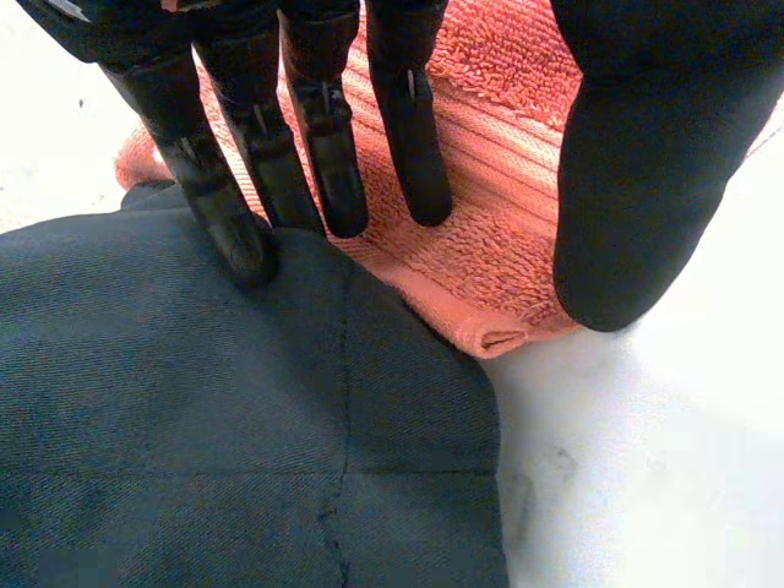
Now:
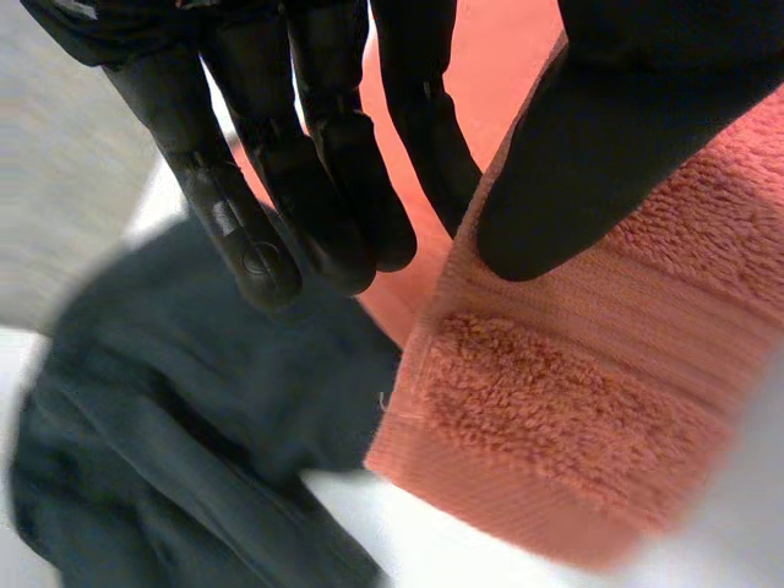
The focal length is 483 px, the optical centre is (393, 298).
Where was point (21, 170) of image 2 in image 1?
out of view
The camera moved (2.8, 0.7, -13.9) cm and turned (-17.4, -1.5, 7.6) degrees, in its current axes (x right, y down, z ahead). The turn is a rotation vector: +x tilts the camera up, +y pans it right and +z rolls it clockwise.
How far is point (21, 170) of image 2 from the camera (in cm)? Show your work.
In image 1: out of view, so can't triangulate
Depth: about 58.4 cm
